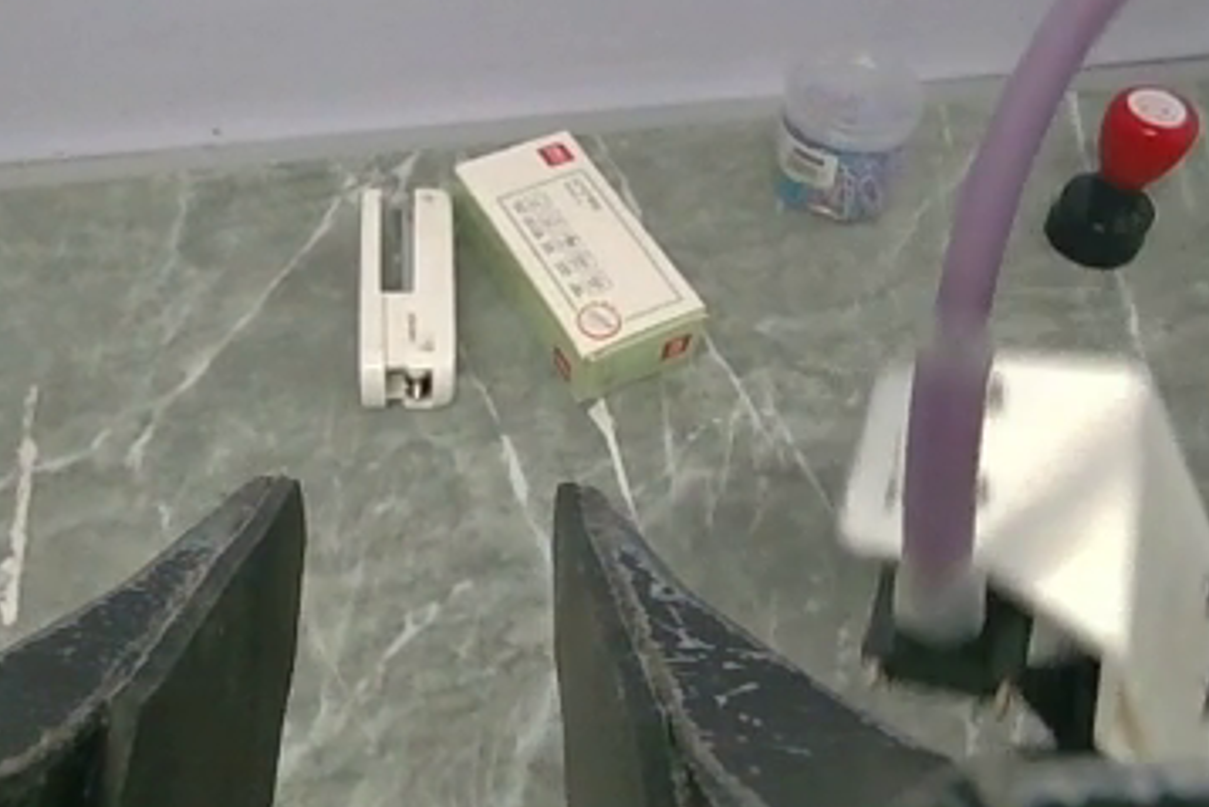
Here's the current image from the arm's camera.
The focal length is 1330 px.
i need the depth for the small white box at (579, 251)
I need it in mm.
526 millimeters
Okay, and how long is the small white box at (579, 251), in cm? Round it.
12 centimeters
